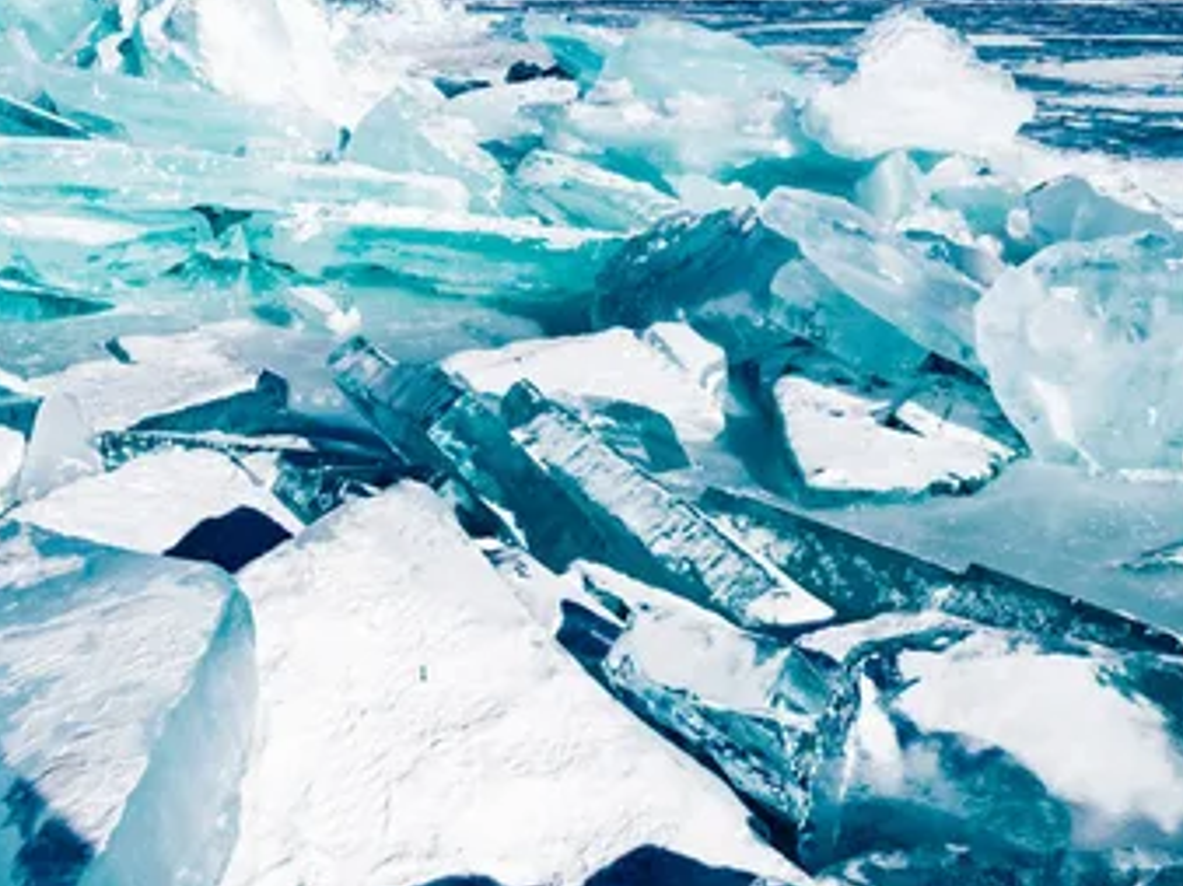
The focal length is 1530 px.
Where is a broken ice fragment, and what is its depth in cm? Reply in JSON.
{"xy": [439, 730], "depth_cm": 171.3}
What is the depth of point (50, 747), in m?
1.501
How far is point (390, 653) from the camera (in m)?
1.803
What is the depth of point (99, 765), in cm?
146.9
